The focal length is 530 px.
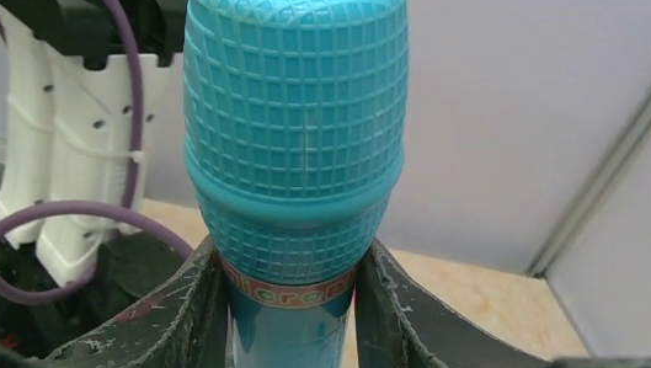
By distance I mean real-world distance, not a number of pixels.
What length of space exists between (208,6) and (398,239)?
863mm

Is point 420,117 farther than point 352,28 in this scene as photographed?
Yes

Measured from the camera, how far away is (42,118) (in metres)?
0.36

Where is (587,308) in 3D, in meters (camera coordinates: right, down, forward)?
(0.422, 0.200, 0.865)

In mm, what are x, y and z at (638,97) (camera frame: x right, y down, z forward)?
(473, -131, 809)

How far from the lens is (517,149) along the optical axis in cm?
84.3

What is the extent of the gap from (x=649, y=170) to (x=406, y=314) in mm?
860

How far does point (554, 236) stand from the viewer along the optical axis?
0.94m

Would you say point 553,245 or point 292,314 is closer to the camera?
point 292,314

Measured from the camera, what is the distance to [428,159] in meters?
0.84

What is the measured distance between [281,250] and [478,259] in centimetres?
91.7

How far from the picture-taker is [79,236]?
1.151ft

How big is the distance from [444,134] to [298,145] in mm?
756

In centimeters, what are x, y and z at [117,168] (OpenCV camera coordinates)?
(-13.4, -1.0, 34.0)

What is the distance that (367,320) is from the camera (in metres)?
0.12

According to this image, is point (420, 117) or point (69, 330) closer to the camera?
point (69, 330)

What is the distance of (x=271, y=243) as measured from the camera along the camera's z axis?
0.10 metres

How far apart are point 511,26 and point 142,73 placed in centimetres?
57.1

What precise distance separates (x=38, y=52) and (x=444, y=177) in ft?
2.13

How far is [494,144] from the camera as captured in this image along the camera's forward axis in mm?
833

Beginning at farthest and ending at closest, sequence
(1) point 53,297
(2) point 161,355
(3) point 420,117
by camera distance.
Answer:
(3) point 420,117 > (1) point 53,297 > (2) point 161,355

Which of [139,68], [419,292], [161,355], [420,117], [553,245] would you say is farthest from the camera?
[553,245]

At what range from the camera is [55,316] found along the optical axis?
376 mm
